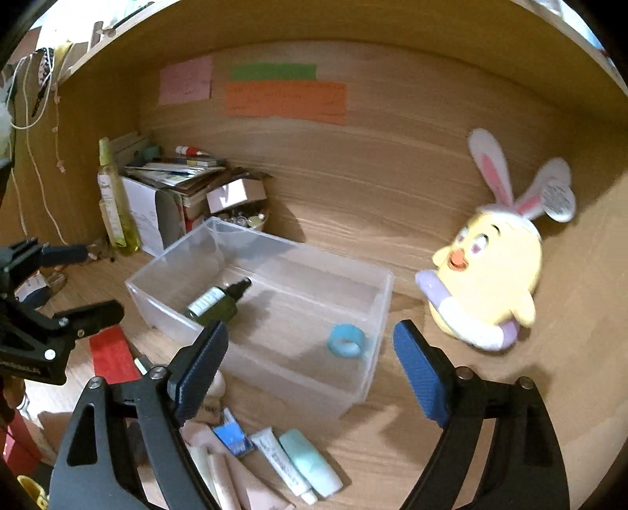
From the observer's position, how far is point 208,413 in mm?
170

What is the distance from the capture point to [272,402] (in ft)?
0.680

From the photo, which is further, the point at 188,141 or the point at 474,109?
the point at 188,141

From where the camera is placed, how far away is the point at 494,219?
0.216 meters

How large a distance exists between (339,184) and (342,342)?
0.233 meters

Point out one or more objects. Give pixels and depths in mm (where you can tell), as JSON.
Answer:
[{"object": "clear plastic bin", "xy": [376, 314]}, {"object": "red packet", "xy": [112, 353], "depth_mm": 193}, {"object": "dark green spray bottle", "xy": [215, 302], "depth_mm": 250}, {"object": "yellow bunny-eared plush", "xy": [490, 282], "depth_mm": 205}, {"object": "blue tape roll", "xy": [345, 341], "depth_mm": 244}, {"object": "tall yellow bottle", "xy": [112, 204], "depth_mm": 297}]

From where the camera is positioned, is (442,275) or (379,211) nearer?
(442,275)

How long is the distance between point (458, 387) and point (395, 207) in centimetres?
32.2

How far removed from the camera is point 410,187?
1.056 feet

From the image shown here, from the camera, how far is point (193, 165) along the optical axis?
34.4 centimetres

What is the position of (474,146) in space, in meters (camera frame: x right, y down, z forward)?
(0.221, -0.153, 0.242)

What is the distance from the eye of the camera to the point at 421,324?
29.9 cm

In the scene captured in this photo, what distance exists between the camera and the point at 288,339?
0.886 ft

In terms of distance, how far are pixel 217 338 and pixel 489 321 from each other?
0.263 m

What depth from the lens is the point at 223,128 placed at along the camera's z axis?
1.174 ft

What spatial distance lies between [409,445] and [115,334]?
35.2 cm

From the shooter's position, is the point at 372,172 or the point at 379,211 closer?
the point at 372,172

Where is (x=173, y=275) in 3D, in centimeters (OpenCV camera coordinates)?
(-16.9, 1.8, 27.0)
